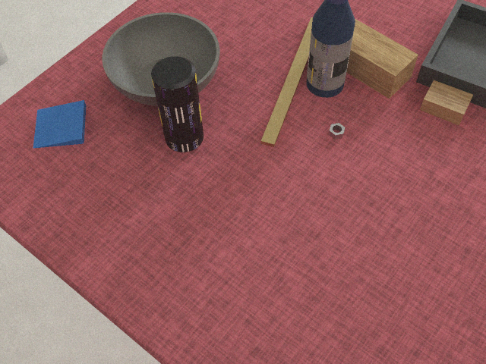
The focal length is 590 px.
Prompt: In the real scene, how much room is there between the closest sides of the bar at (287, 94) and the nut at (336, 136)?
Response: 6.4 cm

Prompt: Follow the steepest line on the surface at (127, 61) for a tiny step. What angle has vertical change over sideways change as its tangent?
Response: 43 degrees

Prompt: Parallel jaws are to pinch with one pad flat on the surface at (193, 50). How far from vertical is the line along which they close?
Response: 42 degrees

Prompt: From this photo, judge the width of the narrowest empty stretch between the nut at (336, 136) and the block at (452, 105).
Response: 11.5 cm

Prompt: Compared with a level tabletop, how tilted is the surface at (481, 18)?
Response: 90 degrees

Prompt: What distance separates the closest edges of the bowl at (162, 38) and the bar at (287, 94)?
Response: 9.5 cm

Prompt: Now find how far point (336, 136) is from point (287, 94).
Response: 10.0 cm

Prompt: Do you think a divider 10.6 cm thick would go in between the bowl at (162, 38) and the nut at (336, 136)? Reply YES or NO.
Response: YES

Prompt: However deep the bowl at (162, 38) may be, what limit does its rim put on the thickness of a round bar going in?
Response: 15.4 cm

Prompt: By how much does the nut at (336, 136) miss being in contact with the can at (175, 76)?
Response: 17.1 cm

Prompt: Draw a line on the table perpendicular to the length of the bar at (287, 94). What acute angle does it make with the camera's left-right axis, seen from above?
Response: 21 degrees

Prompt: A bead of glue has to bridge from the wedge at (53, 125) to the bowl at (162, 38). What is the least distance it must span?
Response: 5.0 cm

